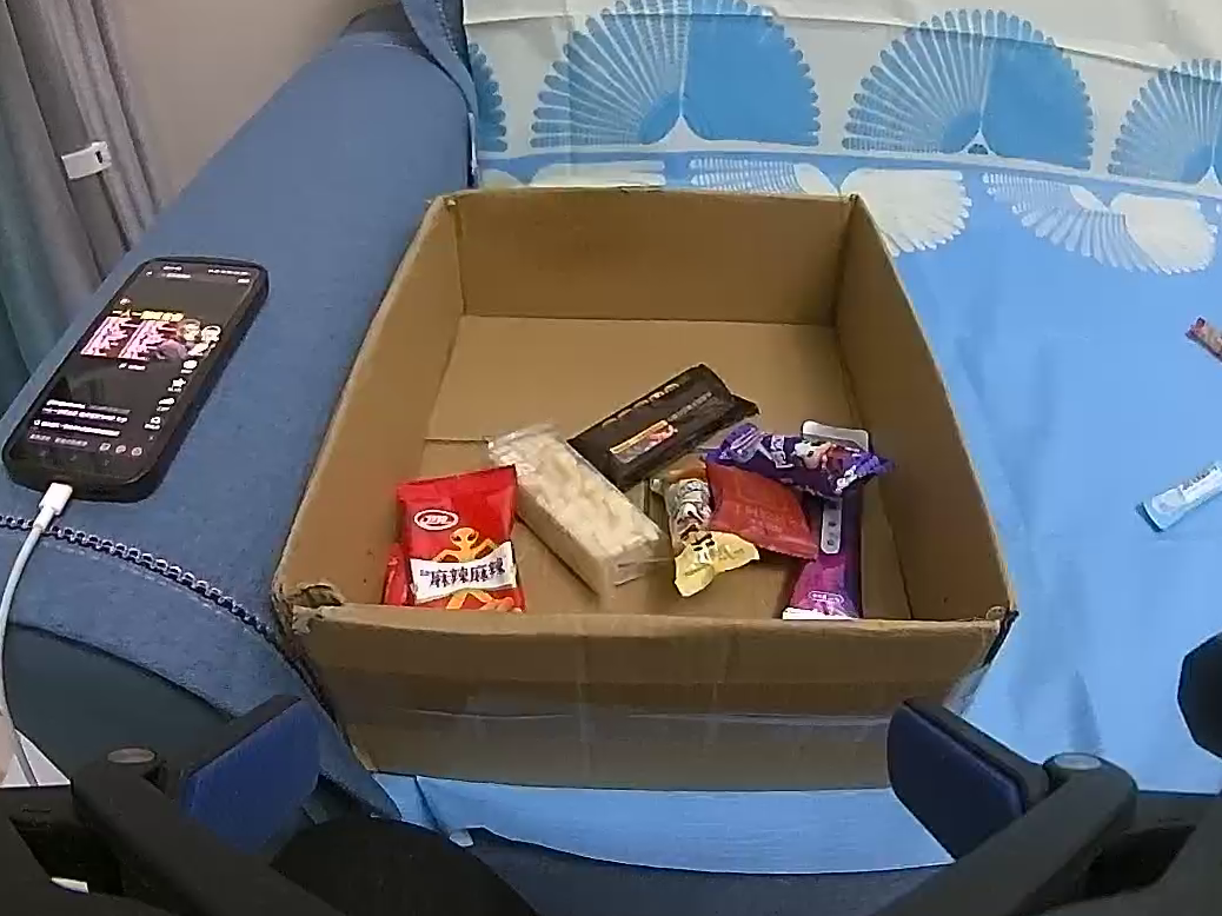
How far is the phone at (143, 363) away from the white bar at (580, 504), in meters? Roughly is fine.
I get 0.23m.
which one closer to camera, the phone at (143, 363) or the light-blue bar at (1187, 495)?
Going with the phone.
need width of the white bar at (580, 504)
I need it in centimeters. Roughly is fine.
Maybe 5cm.
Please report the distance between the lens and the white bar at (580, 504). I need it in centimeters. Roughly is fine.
Around 45cm.
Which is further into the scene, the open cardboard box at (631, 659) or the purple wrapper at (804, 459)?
The purple wrapper, by depth.
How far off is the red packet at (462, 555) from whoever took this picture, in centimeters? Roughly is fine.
That's 44cm.
